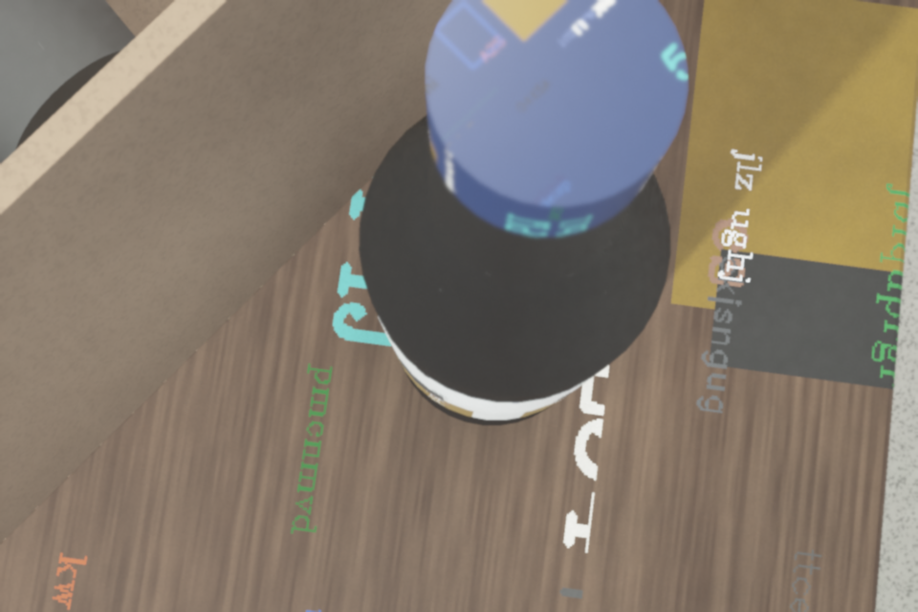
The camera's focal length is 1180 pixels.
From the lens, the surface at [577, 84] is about 134 mm away.
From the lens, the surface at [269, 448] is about 358 mm away.
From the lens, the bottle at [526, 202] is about 132 mm away.
